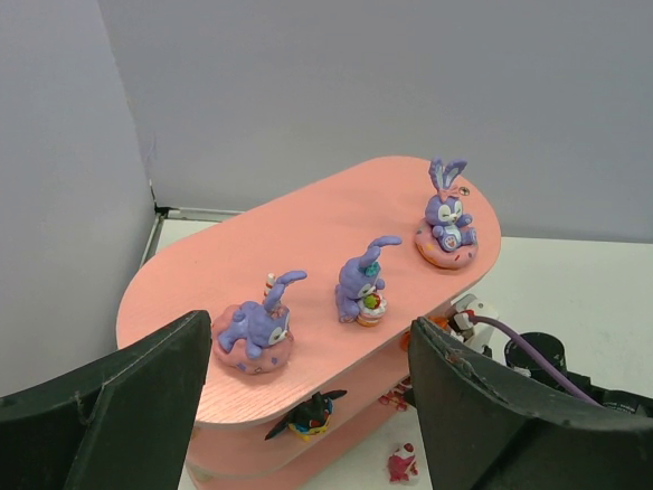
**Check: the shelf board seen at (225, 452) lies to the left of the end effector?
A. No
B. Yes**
B

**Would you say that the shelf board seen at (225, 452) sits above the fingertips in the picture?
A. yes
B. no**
B

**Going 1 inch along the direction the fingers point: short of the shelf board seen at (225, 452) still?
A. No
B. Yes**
B

